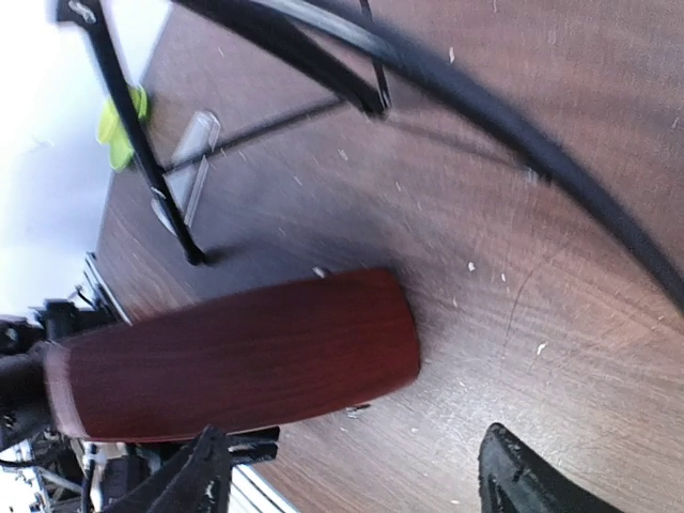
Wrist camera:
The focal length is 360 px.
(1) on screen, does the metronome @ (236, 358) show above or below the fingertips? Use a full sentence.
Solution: The metronome @ (236, 358) appears above the fingertips in the image.
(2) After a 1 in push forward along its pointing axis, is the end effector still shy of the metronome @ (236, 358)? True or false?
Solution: true
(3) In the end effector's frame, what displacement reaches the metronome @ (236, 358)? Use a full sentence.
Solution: In the end effector's own frame, reaching the metronome @ (236, 358) takes a move of 53 mm left, 22 mm down and 64 mm forward.
